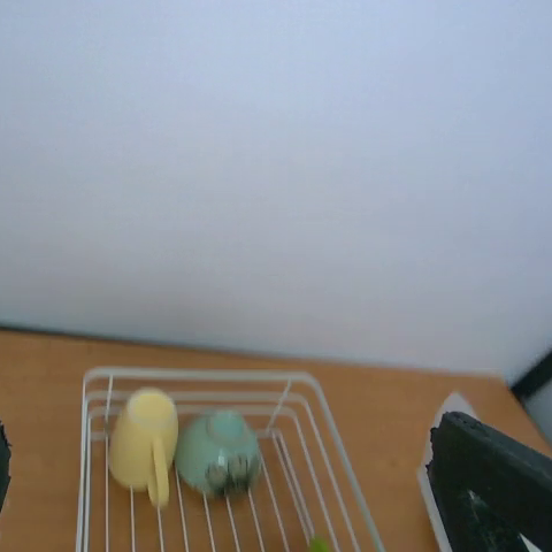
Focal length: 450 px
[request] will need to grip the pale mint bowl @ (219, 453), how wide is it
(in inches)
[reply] 4.2
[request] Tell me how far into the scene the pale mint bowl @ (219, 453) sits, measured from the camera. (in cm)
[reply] 55.3
